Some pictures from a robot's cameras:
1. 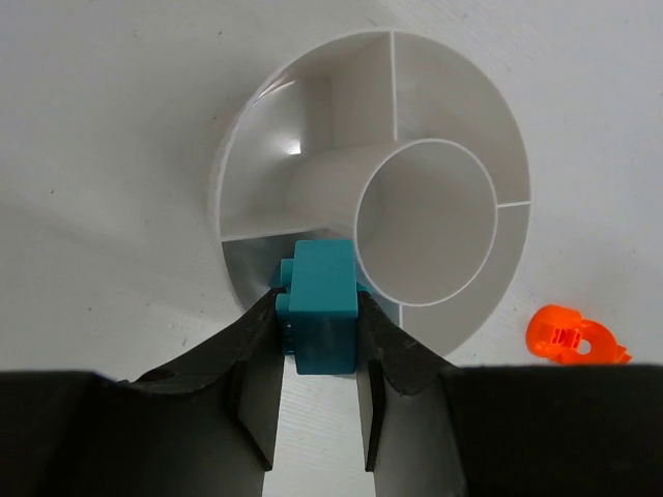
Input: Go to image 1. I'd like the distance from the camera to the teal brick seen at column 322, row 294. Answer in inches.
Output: 4.8
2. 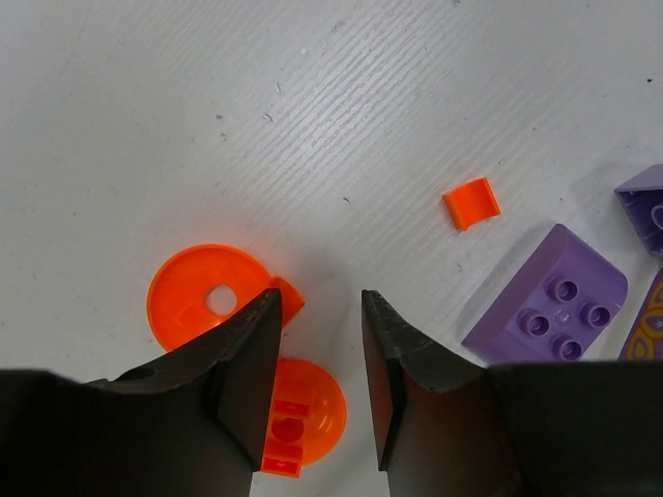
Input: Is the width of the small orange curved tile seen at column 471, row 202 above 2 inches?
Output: No.
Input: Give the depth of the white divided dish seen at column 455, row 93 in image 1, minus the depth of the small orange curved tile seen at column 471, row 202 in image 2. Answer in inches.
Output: 1.0
